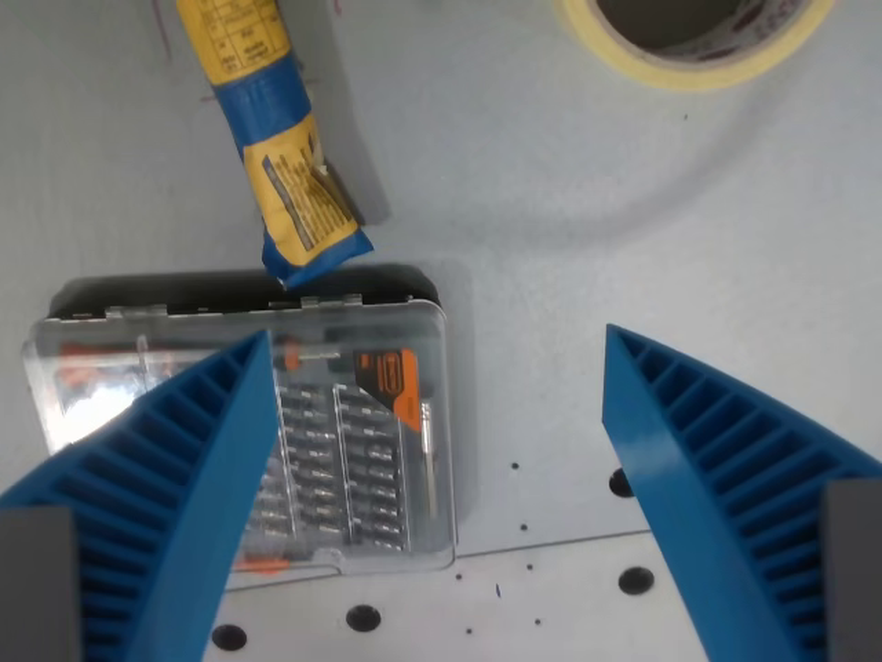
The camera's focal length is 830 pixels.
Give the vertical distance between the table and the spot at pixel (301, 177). 32 millimetres
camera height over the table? 331 millimetres
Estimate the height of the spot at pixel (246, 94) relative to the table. 34 millimetres
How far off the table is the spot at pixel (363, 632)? 0 millimetres
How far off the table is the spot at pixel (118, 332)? 19 millimetres
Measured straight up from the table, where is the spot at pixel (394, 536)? 25 millimetres
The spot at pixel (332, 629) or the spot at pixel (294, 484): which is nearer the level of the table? the spot at pixel (332, 629)
